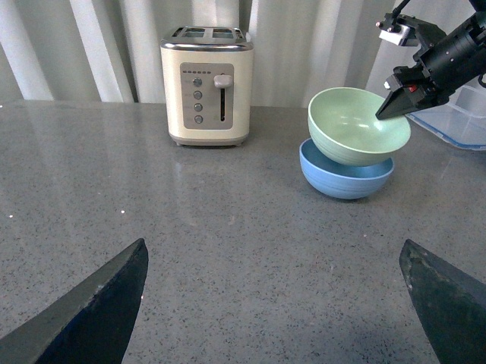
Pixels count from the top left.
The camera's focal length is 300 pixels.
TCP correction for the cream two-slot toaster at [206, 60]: 6.3 centimeters to the left and 0.5 centimeters up
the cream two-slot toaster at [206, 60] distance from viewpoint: 46.4 centimeters
